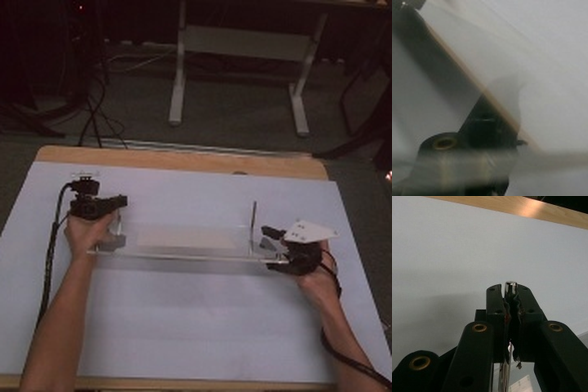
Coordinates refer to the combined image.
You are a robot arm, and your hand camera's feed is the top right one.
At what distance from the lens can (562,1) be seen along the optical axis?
0.30 meters

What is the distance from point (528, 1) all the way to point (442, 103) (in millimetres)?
161

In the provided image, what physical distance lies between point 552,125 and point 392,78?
0.12 metres

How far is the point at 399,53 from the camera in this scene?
0.24 meters

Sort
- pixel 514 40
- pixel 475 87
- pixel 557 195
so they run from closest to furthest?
pixel 557 195 → pixel 475 87 → pixel 514 40

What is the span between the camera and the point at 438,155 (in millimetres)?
70

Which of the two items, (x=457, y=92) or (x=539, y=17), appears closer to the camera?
(x=457, y=92)

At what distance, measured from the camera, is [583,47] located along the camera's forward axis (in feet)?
0.79

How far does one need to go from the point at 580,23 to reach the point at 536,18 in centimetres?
4.4

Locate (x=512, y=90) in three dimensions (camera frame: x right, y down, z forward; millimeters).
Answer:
(17, -6, 208)

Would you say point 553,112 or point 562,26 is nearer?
point 553,112

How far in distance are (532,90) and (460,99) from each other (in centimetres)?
5.2

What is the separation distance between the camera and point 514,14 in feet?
0.92

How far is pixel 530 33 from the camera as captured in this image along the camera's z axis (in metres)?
0.26

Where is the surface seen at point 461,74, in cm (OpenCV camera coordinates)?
(-2.0, -1.8, 22.2)

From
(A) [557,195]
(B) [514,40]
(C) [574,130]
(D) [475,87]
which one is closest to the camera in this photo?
(A) [557,195]

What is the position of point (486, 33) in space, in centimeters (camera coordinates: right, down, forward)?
(-0.2, -5.9, 26.0)

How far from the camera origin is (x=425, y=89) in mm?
214

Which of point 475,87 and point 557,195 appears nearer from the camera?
point 557,195

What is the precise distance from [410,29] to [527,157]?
0.543 ft

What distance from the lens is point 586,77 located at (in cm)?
21.5

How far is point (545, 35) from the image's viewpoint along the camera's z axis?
255mm

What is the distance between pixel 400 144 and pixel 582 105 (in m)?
0.12
